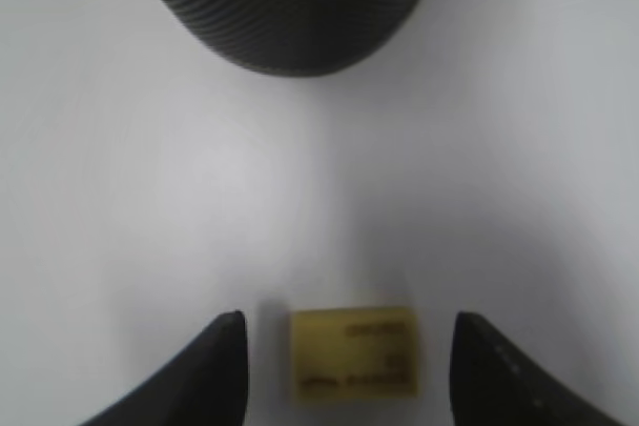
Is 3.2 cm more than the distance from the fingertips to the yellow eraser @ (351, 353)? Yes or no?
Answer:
yes
